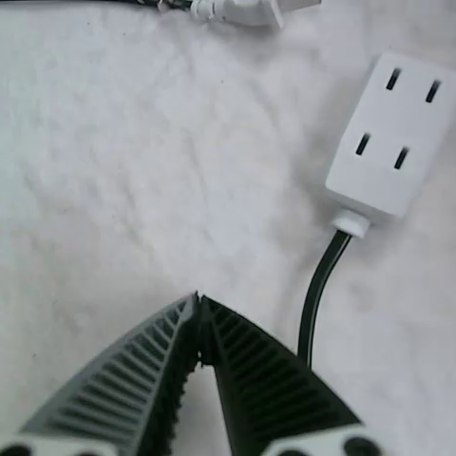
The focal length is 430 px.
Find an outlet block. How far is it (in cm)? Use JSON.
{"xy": [392, 134], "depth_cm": 12.1}
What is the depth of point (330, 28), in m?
0.145
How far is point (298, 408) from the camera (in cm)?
8.4
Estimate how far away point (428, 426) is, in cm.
12.6
